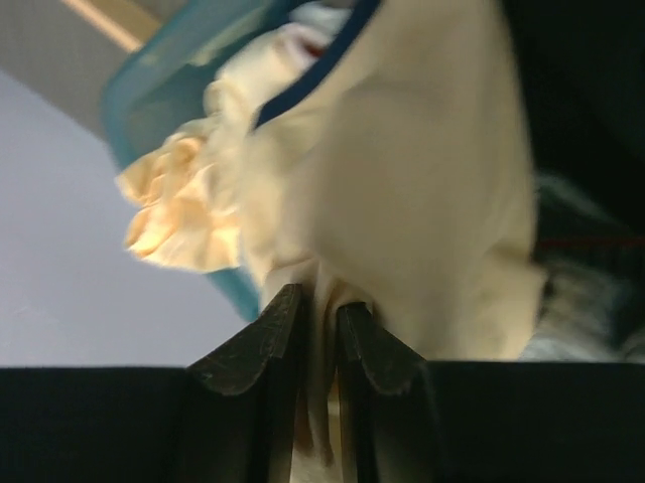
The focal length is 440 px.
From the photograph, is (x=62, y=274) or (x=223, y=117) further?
(x=62, y=274)

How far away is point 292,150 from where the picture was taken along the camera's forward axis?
0.493 feet

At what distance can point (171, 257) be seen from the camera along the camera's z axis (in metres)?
0.257

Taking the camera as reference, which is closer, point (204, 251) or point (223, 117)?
point (223, 117)

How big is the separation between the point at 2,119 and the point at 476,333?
56.0 cm

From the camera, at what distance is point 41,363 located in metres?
0.392

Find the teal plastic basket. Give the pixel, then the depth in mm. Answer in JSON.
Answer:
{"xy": [161, 87], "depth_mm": 198}

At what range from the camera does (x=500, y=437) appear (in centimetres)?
3.1

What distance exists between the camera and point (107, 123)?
0.223 m

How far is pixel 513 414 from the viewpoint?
32 millimetres

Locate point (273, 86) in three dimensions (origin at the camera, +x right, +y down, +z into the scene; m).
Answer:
(-0.020, -0.062, 0.174)

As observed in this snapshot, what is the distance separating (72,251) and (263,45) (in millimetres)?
372

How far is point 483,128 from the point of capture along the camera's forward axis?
0.126m

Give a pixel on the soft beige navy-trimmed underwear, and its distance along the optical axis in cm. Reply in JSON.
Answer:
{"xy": [398, 182], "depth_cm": 12.5}

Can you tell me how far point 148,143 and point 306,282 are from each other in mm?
160

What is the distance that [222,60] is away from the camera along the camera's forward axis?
0.192m

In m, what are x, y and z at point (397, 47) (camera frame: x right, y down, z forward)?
(0.022, -0.057, 0.127)

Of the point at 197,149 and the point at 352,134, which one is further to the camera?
the point at 197,149

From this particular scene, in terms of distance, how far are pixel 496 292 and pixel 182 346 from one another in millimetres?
365
